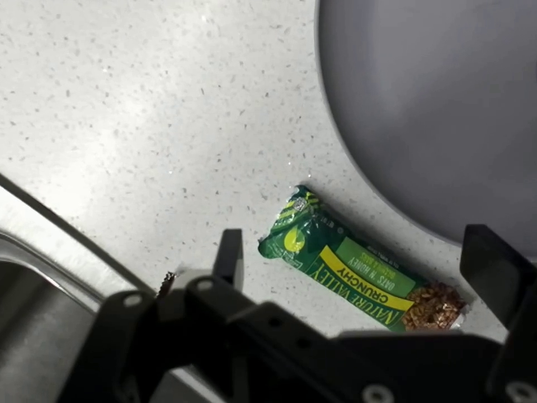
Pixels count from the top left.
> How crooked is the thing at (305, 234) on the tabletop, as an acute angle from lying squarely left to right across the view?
About 33°.
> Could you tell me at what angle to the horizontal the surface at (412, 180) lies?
About 20°.
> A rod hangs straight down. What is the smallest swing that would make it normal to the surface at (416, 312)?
About 9°.
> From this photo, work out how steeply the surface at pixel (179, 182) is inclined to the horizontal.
About 0°.
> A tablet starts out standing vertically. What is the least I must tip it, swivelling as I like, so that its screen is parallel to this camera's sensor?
About 72°.
